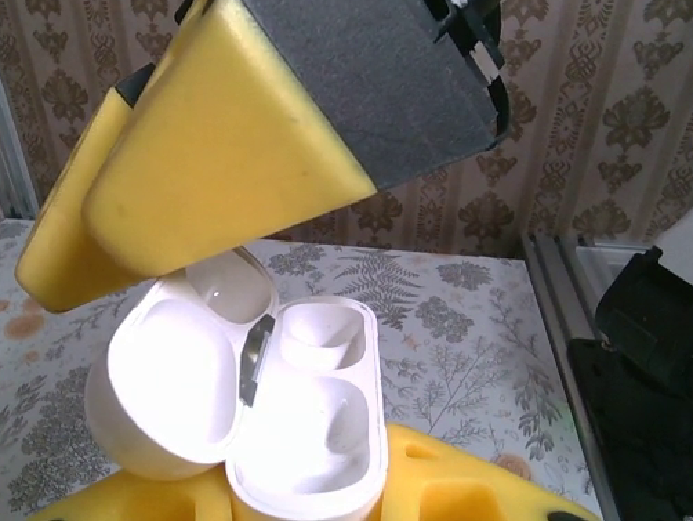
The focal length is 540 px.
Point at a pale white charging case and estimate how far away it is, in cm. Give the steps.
Pixel: (210, 347)
Edge pixels: (87, 418), (383, 418)
Size in pixels = 383 - 87 = 296 px
Actual size ≈ 3.9 cm
Depth = focal length × actual size / size in pixels = 540 × 3.9 / 296 = 7.1 cm
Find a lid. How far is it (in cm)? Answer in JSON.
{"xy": [173, 389], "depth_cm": 6.7}
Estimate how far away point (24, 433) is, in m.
0.44
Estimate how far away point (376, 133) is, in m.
0.08
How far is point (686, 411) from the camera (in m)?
0.38
